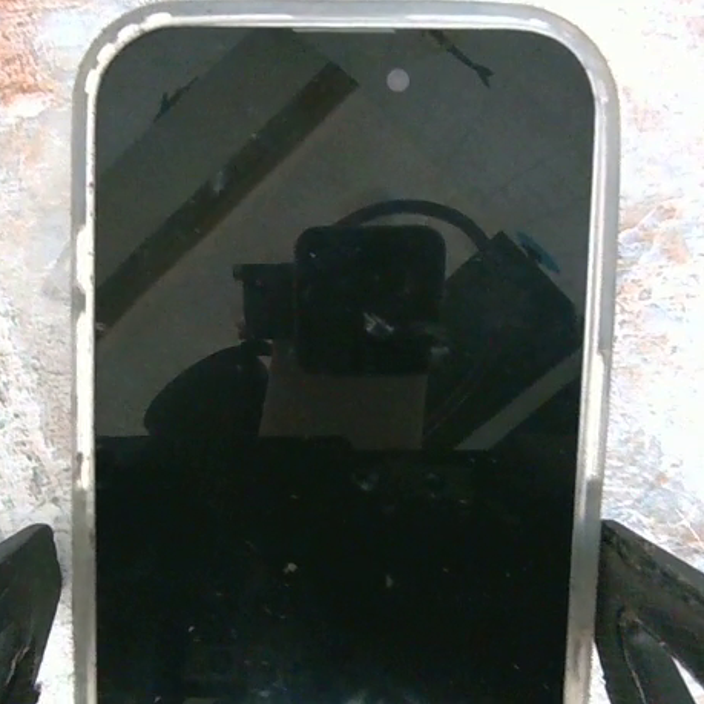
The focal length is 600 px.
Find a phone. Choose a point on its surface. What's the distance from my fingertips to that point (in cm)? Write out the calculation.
Where the fingertips would meet: at (324, 557), depth ≈ 9.5 cm
Phone: at (344, 267), depth ≈ 9.3 cm
Forward = object depth − fingertip depth = 9.3 − 9.5 = -0.2 cm
Right of the fingertips ≈ 0.3 cm
Down from the fingertips ≈ -4.6 cm
Distance = √(forward² + right² + down²) = √((-0.2)² + 0.3² + (-4.6)²) = 4.6 cm
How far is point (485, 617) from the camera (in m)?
0.093
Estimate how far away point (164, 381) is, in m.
0.094
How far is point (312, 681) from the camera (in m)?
0.094
